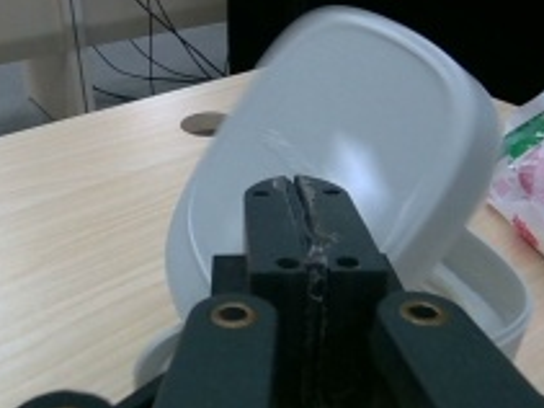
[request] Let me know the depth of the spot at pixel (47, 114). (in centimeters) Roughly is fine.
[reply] ~191 cm
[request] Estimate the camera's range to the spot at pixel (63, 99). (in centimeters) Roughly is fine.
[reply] ~170 cm
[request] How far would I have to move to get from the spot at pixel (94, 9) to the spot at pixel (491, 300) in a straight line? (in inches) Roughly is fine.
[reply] ~61 in
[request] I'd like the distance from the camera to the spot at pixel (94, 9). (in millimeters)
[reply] ~1493 mm
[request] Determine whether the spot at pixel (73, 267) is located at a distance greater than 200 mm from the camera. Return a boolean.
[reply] true
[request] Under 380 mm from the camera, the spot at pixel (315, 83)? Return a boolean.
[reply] true
